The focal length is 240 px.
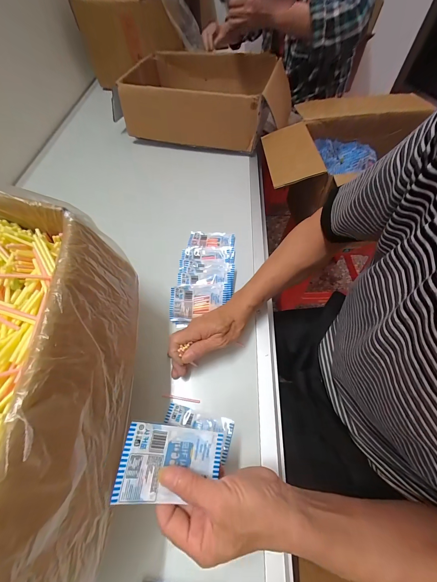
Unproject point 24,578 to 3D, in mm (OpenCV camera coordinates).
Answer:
(-119, 176, 146)

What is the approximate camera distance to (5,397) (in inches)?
7.37

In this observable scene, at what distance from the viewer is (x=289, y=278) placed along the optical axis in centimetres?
40.9

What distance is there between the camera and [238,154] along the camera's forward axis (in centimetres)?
80.1

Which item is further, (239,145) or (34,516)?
(239,145)

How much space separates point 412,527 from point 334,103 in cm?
126.9

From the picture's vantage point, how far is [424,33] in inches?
64.49

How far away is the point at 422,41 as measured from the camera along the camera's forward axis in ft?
5.48

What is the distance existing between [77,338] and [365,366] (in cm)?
32.1

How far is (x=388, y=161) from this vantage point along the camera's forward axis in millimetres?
273

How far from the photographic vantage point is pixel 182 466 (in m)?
0.25

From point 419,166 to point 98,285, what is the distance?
34.8 centimetres

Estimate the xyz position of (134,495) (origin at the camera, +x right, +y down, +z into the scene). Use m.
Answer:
(-0.079, 0.192, 0.224)

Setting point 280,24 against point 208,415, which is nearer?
point 208,415

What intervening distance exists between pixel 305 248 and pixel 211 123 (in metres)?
0.74

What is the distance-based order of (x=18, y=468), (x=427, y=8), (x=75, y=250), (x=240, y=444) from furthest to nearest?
1. (x=427, y=8)
2. (x=240, y=444)
3. (x=75, y=250)
4. (x=18, y=468)

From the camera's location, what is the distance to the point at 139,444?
239 mm

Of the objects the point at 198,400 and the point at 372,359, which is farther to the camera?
the point at 198,400

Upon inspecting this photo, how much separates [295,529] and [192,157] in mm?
960

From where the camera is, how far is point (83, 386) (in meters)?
0.22

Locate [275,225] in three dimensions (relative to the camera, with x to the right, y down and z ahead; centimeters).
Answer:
(39.2, -45.3, 163.7)

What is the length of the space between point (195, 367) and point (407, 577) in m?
0.31

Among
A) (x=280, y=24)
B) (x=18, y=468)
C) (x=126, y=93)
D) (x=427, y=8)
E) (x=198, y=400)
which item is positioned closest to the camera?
(x=18, y=468)
